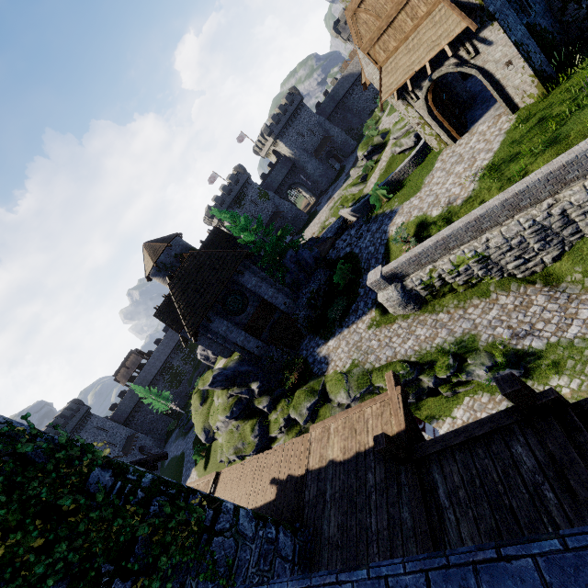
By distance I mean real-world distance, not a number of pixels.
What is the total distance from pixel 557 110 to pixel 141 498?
63.1ft

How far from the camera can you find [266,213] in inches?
2336

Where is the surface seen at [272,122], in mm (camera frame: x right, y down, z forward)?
(-4266, -33858, 58094)

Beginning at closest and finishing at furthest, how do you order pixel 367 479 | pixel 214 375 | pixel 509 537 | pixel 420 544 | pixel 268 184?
pixel 509 537, pixel 420 544, pixel 367 479, pixel 214 375, pixel 268 184

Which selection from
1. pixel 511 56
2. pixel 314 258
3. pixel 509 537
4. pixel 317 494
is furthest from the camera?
pixel 314 258

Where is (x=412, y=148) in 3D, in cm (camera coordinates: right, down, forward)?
(1117, -1368, 2761)

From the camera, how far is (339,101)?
63000 millimetres

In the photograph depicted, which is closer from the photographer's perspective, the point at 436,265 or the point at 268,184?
the point at 436,265

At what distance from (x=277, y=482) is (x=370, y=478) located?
472 cm

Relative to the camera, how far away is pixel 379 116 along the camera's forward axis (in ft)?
163

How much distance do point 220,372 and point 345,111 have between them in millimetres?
64711

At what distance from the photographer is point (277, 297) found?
72.1 feet

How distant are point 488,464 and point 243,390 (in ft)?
56.3

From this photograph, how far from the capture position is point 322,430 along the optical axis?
10211mm

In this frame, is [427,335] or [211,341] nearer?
[427,335]

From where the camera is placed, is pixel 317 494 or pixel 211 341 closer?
pixel 317 494

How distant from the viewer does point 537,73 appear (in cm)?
1248

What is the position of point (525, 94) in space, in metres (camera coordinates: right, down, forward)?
(10.49, -9.03, 13.29)

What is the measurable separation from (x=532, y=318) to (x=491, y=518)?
32.4 feet

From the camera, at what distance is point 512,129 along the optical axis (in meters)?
13.6

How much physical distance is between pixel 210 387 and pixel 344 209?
18099mm

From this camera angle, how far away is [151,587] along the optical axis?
5781 mm

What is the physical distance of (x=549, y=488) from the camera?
4.84 m
